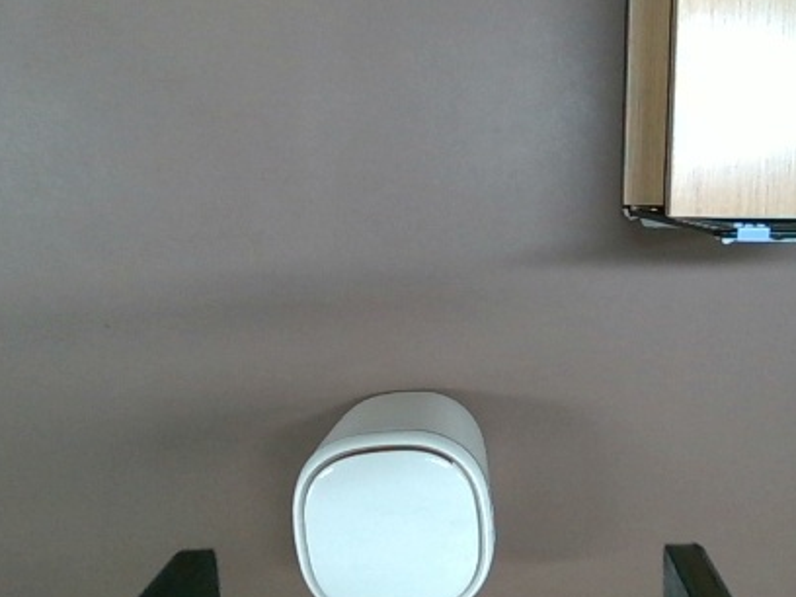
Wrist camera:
The Euclidean distance from the gripper fingertips to the lid is three hundred sixty-seven millimetres.
